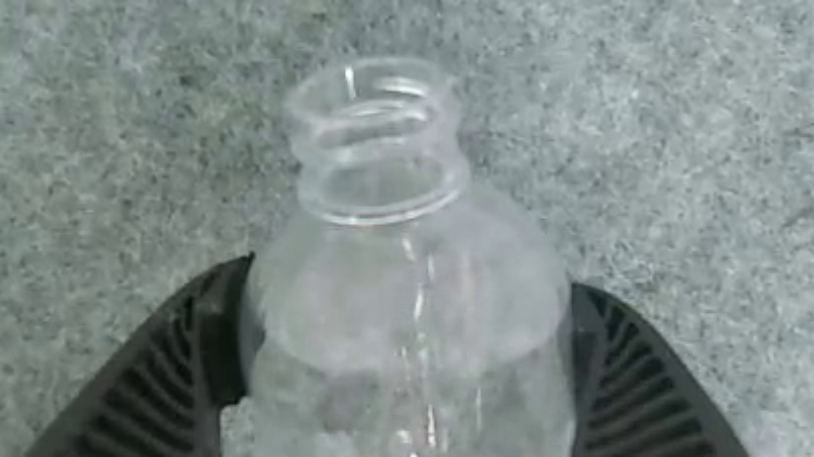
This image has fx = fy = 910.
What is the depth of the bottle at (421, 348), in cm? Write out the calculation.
Real size ≈ 4.4 cm
Endpoints: (241, 348), (570, 348)
Size in pixels = 570 - 241 = 329 px
Depth = focal length × real size / size in pixels = 910 × 4.4 / 329 = 12.2 cm
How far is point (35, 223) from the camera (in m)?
0.17
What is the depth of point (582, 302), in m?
0.12
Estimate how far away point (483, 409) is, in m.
0.12
